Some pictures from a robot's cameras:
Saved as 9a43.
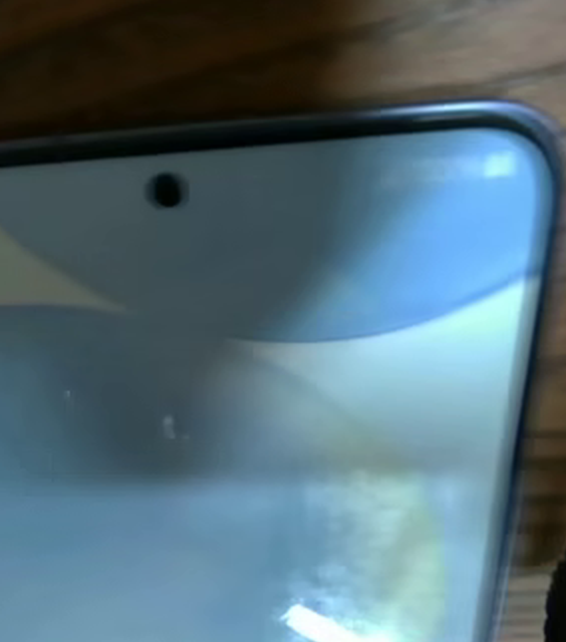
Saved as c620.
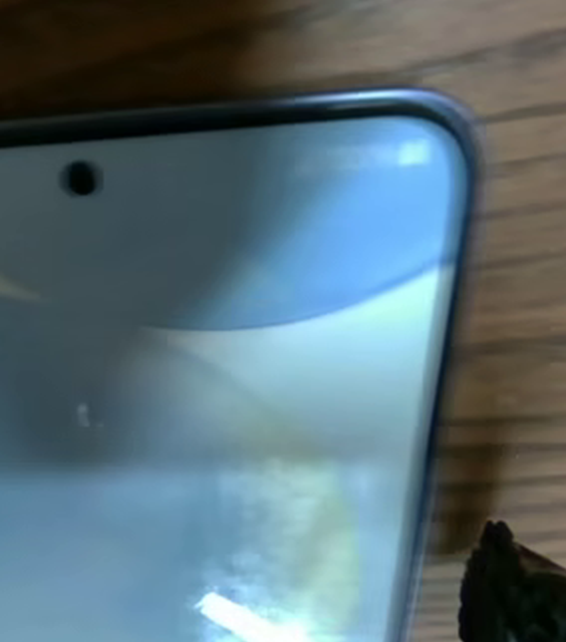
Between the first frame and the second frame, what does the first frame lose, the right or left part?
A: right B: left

A

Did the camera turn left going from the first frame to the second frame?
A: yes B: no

B

